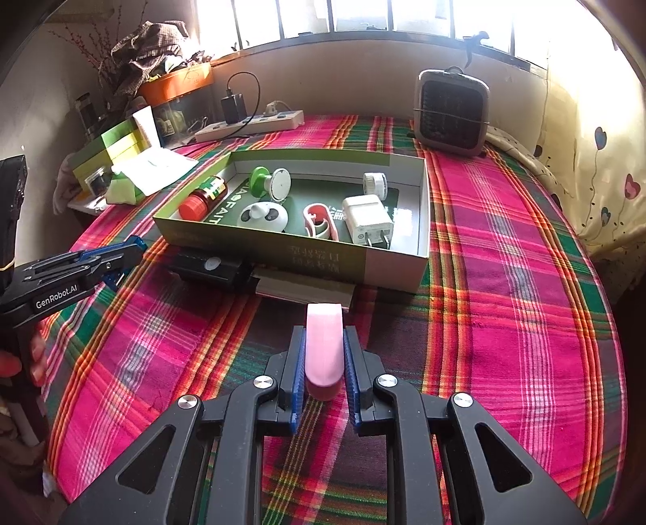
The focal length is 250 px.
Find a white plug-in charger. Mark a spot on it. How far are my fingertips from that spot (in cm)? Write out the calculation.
Where the fingertips would meet: pixel (323, 339), depth ≈ 12.9 cm
White plug-in charger: pixel (368, 223), depth ≈ 18.0 cm
Forward = object depth - fingertip depth = 18.0 - 12.9 = 5.1 cm
Right of the fingertips ≈ 3.4 cm
Down from the fingertips ≈ -7.2 cm
Straight-line distance = √(forward² + right² + down²) = √(5.1² + 3.4² + (-7.2)²) = 9.5 cm
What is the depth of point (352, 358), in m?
0.093
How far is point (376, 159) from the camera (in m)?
0.240
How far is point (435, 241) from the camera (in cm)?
19.2
